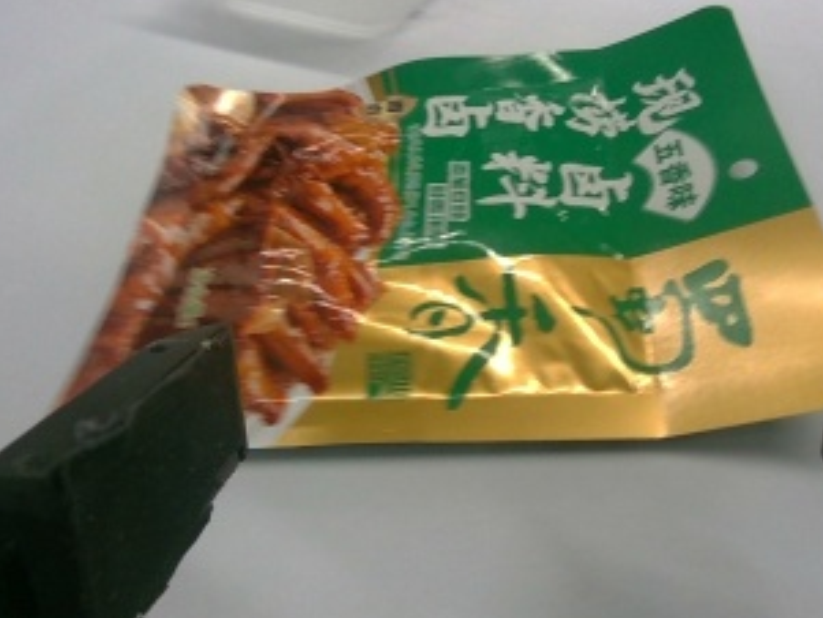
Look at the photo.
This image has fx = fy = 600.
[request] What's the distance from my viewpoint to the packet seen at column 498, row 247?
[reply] 19.1 centimetres
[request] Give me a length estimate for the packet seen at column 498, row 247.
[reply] 22.4 centimetres
